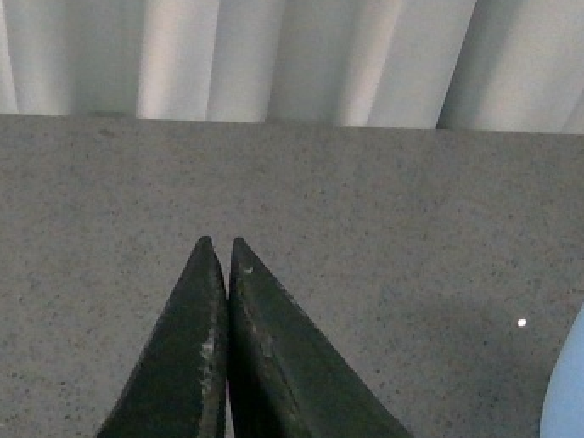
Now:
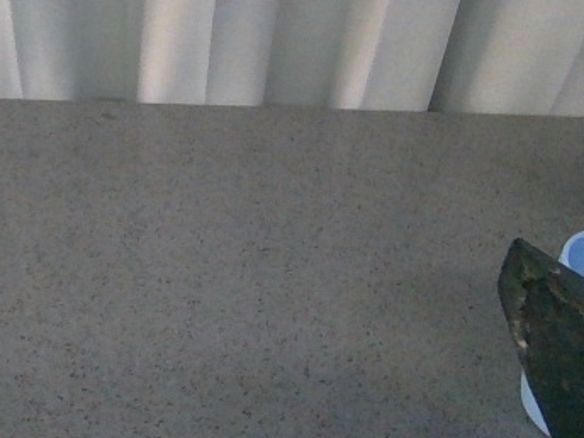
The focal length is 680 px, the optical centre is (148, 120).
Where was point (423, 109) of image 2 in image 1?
[432, 127]
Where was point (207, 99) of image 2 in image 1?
[209, 115]
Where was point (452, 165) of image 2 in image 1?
[462, 186]
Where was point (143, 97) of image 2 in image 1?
[142, 112]
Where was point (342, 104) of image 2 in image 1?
[348, 121]
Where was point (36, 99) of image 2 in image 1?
[32, 114]
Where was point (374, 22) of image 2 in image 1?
[382, 37]
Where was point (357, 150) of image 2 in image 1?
[364, 169]
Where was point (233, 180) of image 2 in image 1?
[236, 202]
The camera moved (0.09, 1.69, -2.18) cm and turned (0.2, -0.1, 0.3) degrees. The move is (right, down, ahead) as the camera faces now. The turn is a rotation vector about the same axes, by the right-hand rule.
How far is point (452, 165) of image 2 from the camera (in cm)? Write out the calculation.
Match in image 1: (462, 186)
Lens distortion: small
With the camera's turn undone = (462, 186) rotated by (-0.2, 0.1, -0.3) degrees = (464, 187)
Disparity in y = 187 - 165 = 22 px
Pixels from centre = 187 - 120 = 67 px
Depth = (focal length · move down - pixels from centre · move ahead) / disparity = (680 · 1.69 - 67 · (-2.18)) / 22 = (1149.2 - (-146.06)) / 22 = 1295.26 / 22 = 58.9 cm
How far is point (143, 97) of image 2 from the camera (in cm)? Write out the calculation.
Match in image 1: (142, 112)
Lens distortion: small
With the camera's turn undone = (142, 112) rotated by (-0.2, 0.1, -0.3) degrees = (143, 114)
Disparity in y = 114 - 97 = 17 px
Pixels from centre = 114 - 120 = -6 px
Depth = (focal length · move down - pixels from centre · move ahead) / disparity = (680 · 1.69 - (-6) · (-2.18)) / 17 = (1149.2 - 13.08) / 17 = 1136.12 / 17 = 66.8 cm
